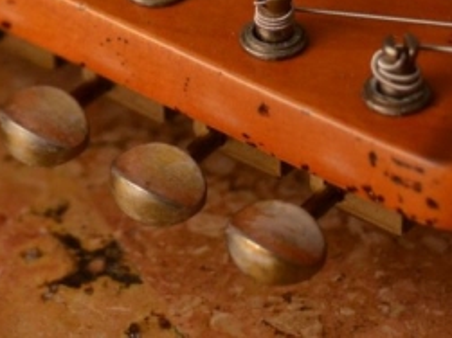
Looking through the camera, the metal tuning key seen at (281,238) is about 37 centimetres away.
In the real scene, the spot at (168,24) and the tuning machine button seen at (49,121) are separated by 3 centimetres, point to point.
The camera is separated from the spot at (71,178) by 43 centimetres.
The tuning peg seen at (162,180) lies at roughly 38 centimetres from the camera.
The depth of the tuning machine button seen at (49,121) is 40 centimetres.
The z-distance from the camera to the spot at (168,24) is 40 centimetres.
The actual distance between the metal tuning key seen at (281,238) and the spot at (449,58) is close to 4 centimetres.
The spot at (449,58) is at a depth of 39 centimetres.
